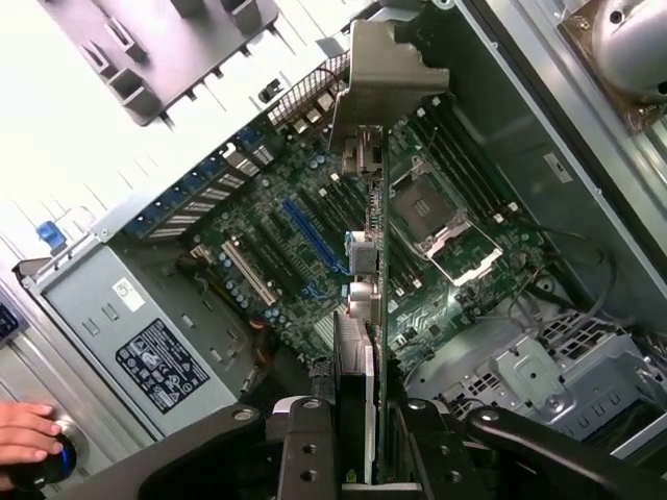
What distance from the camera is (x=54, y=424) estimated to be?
19.18 inches

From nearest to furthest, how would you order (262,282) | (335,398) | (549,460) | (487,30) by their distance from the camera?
(549,460) → (335,398) → (487,30) → (262,282)

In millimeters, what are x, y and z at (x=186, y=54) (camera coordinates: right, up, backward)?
(-167, 229, -464)

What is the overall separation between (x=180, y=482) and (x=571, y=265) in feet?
1.592

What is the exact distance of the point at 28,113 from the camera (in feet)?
1.550

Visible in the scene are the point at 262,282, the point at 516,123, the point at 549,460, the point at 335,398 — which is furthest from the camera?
the point at 262,282

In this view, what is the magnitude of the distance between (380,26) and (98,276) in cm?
30.4

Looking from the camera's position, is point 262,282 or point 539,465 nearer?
point 539,465

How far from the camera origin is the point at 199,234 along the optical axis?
0.465 meters

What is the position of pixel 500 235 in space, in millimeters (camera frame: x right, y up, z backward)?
(192, 22, -467)

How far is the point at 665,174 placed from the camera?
0.491m

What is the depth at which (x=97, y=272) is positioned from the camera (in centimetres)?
32.2

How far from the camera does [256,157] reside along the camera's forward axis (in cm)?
39.7

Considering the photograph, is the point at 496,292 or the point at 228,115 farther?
the point at 496,292

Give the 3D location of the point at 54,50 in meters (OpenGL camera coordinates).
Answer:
(-0.320, 0.236, -0.468)

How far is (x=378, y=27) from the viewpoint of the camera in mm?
104

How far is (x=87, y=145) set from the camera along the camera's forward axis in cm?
47.5

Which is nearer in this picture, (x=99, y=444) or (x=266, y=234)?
(x=266, y=234)

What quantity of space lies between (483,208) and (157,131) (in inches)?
15.14

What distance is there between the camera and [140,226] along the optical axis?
35.3 centimetres

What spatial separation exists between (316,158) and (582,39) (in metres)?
0.338

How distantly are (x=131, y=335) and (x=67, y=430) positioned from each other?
0.906ft

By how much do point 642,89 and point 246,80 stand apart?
1.467 feet
